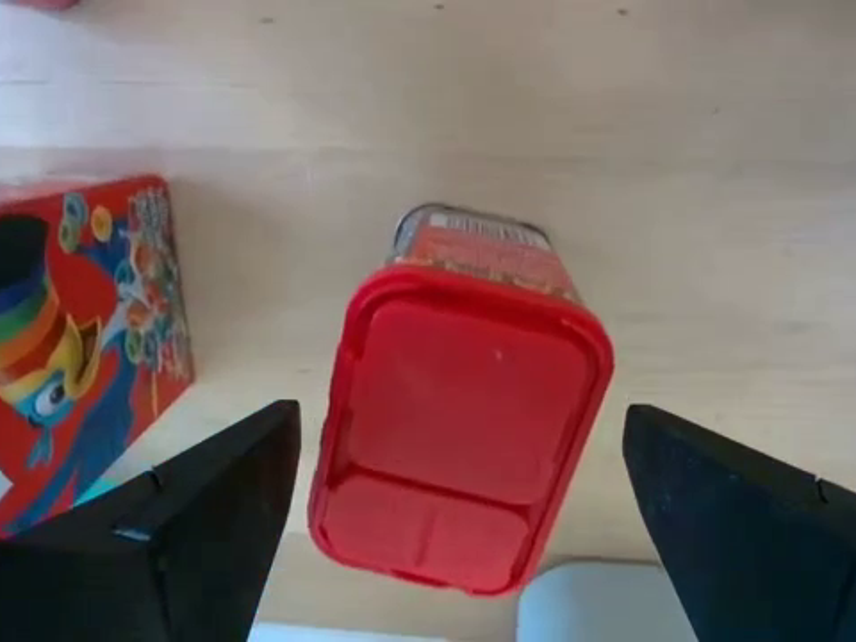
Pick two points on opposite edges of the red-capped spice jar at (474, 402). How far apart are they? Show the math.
Actual size ≈ 4.7 cm
Edges: (334, 370), (591, 430)
Size in pixels = √((591 − 334)² + (430 − 370)²) = 264 px
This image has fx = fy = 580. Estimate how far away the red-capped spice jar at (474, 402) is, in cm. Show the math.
Distance from the camera = focal length × actual size / size in pixels = 580 × 4.7 / 264 = 10.3 cm
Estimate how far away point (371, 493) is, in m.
0.111
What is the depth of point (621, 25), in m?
0.148
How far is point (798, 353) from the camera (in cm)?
17.4
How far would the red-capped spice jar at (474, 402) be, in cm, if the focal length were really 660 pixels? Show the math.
Distance from the camera = focal length × actual size / size in pixels = 660 × 4.7 / 264 = 11.8 cm
